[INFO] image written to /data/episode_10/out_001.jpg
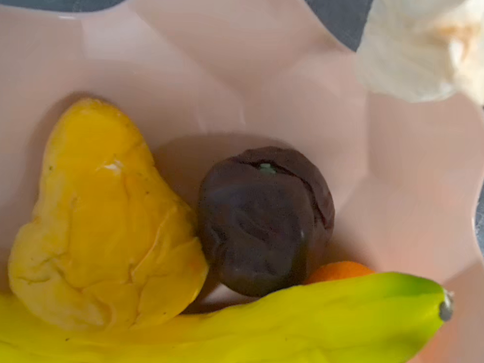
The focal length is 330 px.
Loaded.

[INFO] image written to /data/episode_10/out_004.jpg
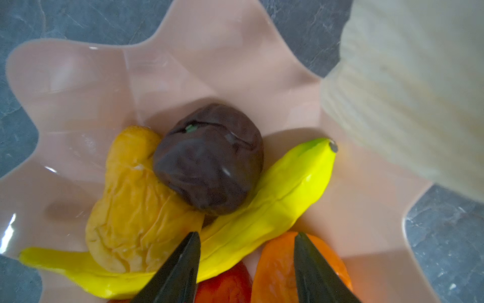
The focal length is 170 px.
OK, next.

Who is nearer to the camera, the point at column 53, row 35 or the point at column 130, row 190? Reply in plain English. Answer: It's the point at column 130, row 190.
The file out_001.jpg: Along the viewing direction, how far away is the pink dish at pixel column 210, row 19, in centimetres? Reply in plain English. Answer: It's 13.1 cm away.
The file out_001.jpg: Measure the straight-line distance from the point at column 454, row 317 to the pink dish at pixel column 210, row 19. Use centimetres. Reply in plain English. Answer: It comes to 15.2 cm.
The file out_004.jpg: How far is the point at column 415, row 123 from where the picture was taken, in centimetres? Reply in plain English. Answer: 12.6 cm from the camera.
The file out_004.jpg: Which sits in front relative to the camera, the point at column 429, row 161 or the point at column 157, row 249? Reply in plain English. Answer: I'd say the point at column 157, row 249.
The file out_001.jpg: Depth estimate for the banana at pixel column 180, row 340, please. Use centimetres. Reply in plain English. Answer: I'd estimate 14.0 cm.
